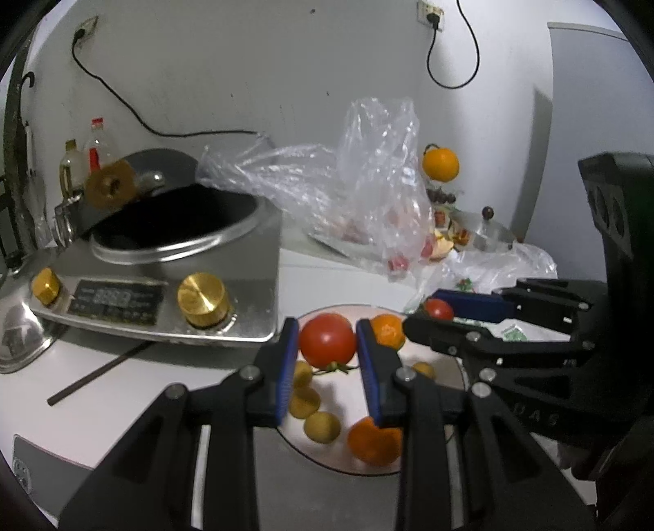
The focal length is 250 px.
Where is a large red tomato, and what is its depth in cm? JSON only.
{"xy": [328, 340], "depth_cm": 10.7}
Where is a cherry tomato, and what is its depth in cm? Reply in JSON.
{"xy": [437, 309], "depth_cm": 13.9}
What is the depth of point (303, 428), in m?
0.16
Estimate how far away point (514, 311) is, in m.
0.12
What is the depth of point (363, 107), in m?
0.36
